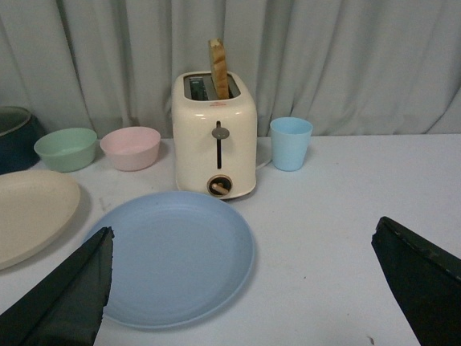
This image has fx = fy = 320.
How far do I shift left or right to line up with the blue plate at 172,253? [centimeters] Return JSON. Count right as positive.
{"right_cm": -5.2}
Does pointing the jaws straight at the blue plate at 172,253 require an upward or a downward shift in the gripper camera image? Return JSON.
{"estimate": "down"}
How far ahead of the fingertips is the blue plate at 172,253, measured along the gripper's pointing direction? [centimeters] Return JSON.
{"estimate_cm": 23.0}
